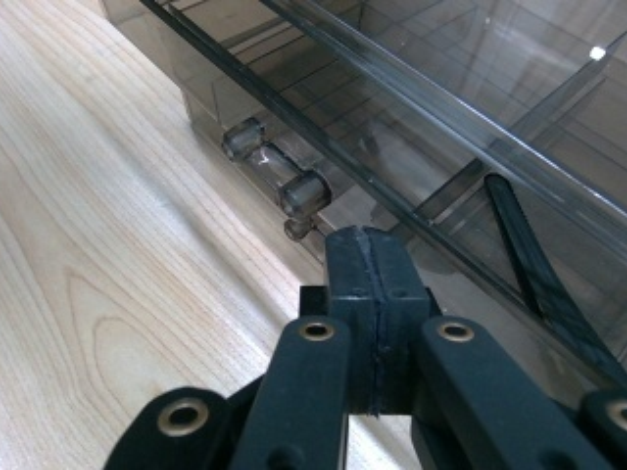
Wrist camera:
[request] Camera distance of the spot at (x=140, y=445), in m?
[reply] The spot at (x=140, y=445) sits about 0.052 metres away.
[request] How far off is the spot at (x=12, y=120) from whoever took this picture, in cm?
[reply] 24.3 centimetres or so.
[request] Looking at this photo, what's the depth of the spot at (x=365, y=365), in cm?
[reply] About 7.9 centimetres.
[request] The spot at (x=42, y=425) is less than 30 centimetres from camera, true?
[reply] Yes
